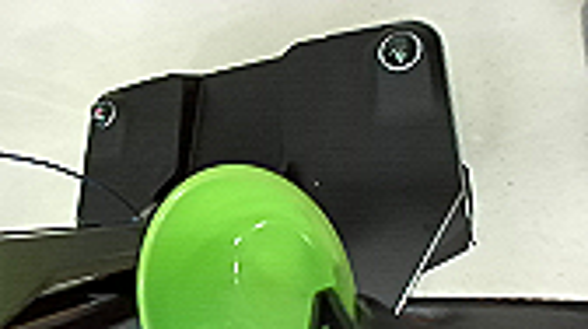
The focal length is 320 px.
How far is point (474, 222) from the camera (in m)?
0.625
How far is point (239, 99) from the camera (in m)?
0.554
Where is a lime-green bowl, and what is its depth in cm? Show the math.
Location: (246, 253)
Edges: (141, 246), (341, 246)
Size in the image = 341 - 141 = 200 px
Actual size ≈ 11.1 cm
Distance = focal length × actual size / size in the image = 320 × 11.1 / 200 = 17.8 cm
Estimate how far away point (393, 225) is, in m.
0.386
